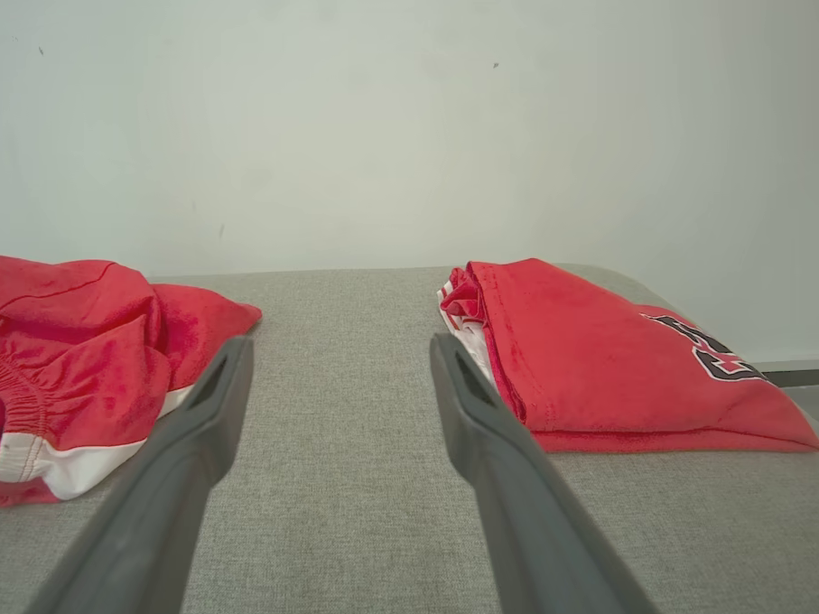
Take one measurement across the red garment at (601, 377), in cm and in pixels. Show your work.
True span ≈ 19.5 cm
Opposite edges: (484, 332), (790, 451)
Apparent span = √((790 - 484)² + (451 - 332)²) = 328 px
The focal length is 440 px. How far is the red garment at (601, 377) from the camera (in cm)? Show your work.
Depth = focal length × true span / apparent span = 440 × 19.5 / 328 = 26.2 cm
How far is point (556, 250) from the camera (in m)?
0.67
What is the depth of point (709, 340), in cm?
32.9
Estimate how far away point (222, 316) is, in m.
0.32
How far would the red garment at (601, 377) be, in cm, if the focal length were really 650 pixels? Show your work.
Depth = focal length × true span / apparent span = 650 × 19.5 / 328 = 38.6 cm
